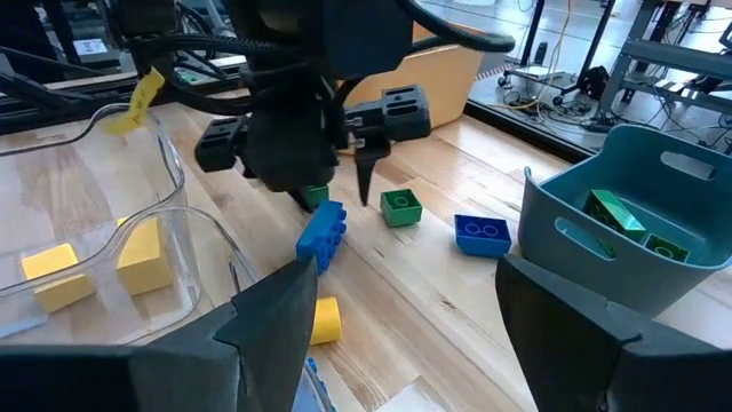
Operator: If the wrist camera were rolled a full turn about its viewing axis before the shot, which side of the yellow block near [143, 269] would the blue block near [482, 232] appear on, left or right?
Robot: right
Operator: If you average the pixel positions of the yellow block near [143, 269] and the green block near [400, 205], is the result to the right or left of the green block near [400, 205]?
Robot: left
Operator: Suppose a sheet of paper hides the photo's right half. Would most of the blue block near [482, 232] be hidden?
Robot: yes
